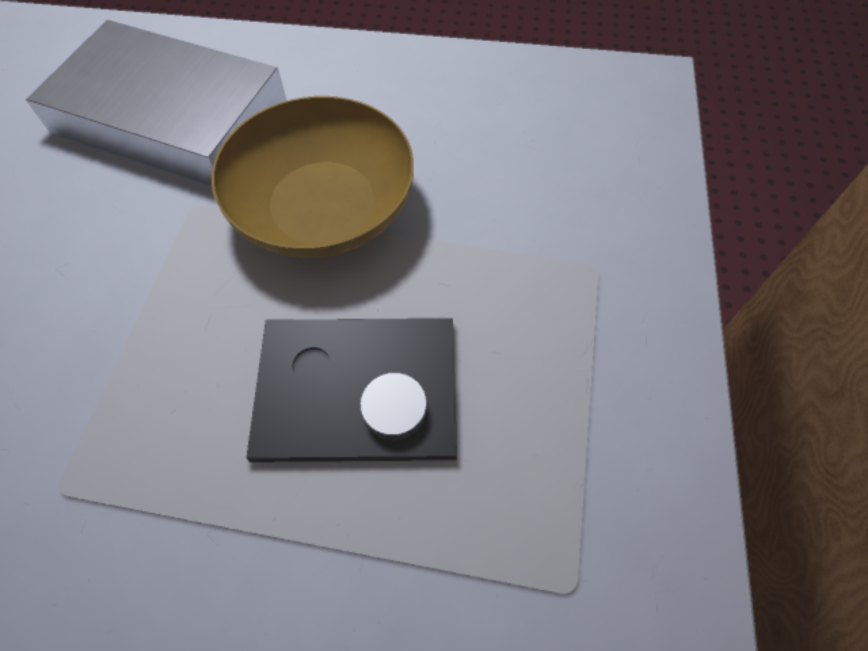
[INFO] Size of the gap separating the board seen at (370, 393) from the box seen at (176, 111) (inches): 5.7
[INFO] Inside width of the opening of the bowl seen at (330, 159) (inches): 6.0
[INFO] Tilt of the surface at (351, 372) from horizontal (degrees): 0
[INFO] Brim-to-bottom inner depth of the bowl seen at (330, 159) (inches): 1.6
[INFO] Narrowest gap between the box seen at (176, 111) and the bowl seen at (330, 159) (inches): 0.4
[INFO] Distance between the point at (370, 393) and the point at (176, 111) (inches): 12.0
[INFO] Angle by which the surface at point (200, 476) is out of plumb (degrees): 90
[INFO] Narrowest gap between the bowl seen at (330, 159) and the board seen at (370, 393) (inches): 1.8
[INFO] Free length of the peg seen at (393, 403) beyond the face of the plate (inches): 0.5
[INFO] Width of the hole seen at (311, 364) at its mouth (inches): 1.1
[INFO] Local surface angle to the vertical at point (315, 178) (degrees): 90
